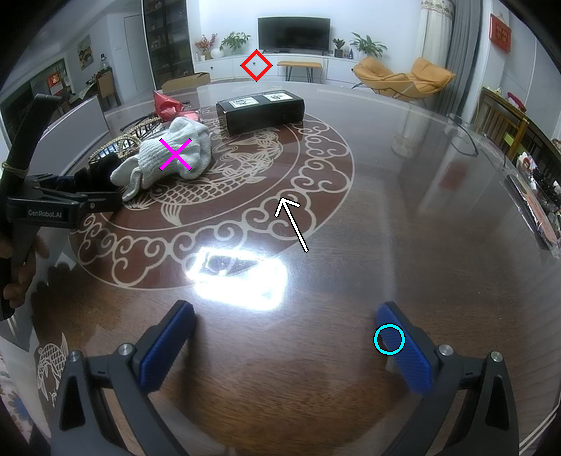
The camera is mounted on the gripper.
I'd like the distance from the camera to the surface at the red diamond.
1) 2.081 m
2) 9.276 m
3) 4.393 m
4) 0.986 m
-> 1
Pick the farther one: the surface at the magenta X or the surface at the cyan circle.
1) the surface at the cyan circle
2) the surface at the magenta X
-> 2
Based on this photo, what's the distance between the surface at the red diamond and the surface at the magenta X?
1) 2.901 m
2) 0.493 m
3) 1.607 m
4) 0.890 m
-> 1
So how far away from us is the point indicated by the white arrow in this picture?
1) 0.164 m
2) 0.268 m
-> 1
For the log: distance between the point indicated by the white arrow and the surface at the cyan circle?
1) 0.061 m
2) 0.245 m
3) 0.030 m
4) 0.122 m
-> 4
